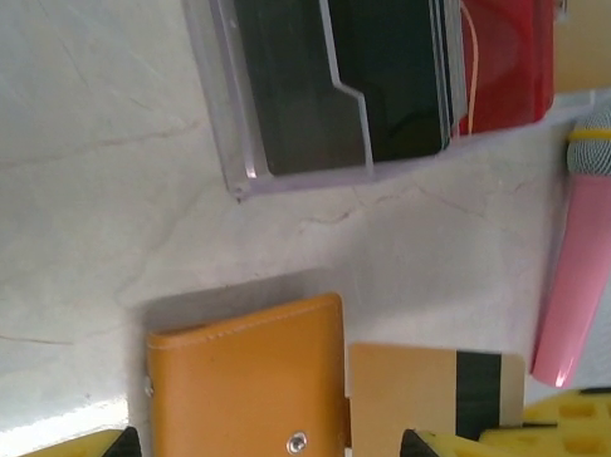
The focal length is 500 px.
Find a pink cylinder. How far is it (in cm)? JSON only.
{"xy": [602, 200], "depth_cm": 28.1}
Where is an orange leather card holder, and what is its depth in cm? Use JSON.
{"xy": [250, 403], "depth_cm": 16.3}
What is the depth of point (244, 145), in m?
0.162
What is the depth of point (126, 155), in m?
0.140
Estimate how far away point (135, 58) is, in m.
0.138
